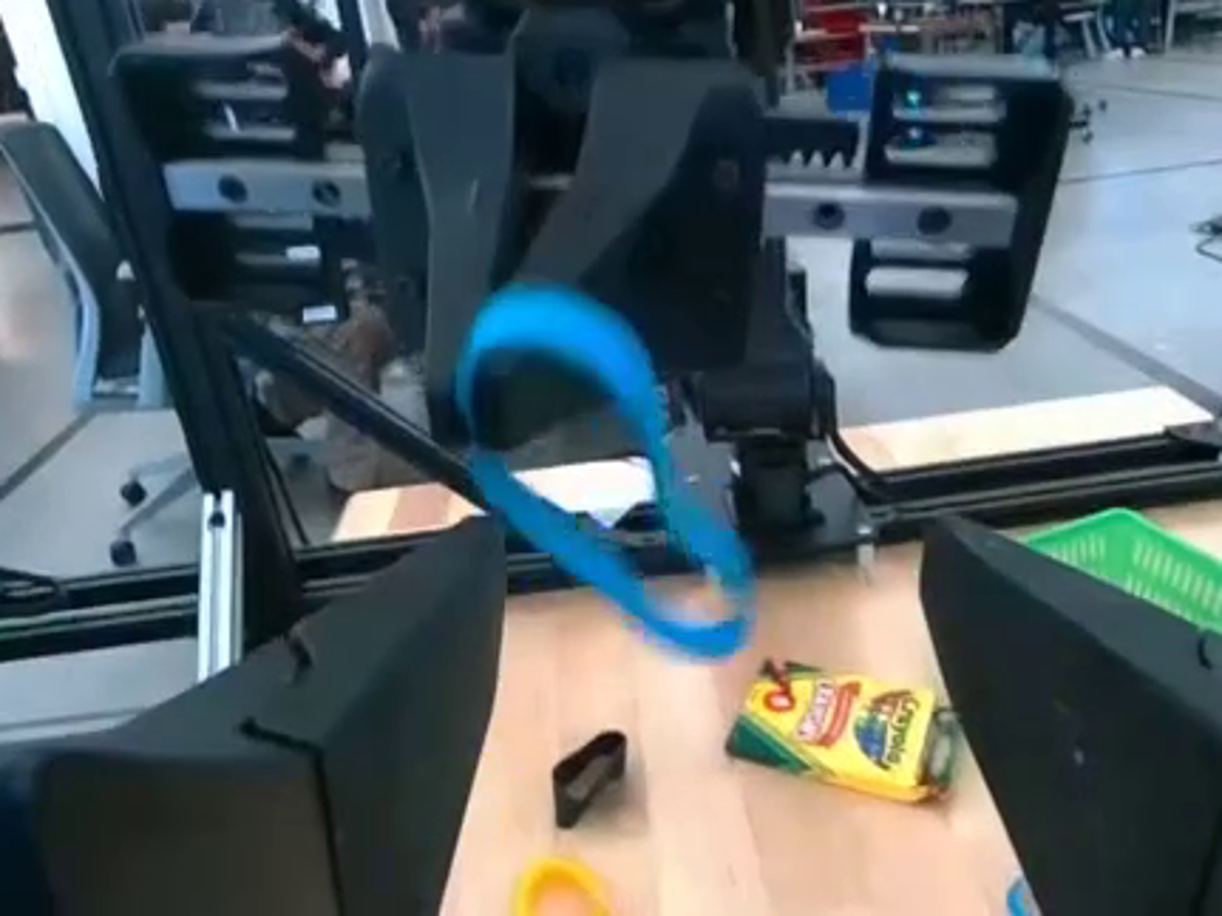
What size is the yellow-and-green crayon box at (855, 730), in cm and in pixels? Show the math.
Real size ~ 10.9 cm
Edges: (748, 703), (954, 755)
Size in pixels = sqrt((954 - 748)**2 + (755 - 703)**2) = 212 px
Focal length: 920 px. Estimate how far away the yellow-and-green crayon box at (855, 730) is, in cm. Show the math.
Depth = focal length * real size / size in pixels = 920 * 10.9 / 212 = 47.3 cm
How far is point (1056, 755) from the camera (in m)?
0.080
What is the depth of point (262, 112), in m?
0.192
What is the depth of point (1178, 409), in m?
0.764
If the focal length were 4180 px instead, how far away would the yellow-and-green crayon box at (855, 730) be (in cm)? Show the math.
Depth = focal length * real size / size in pixels = 4180 * 10.9 / 212 = 214.9 cm
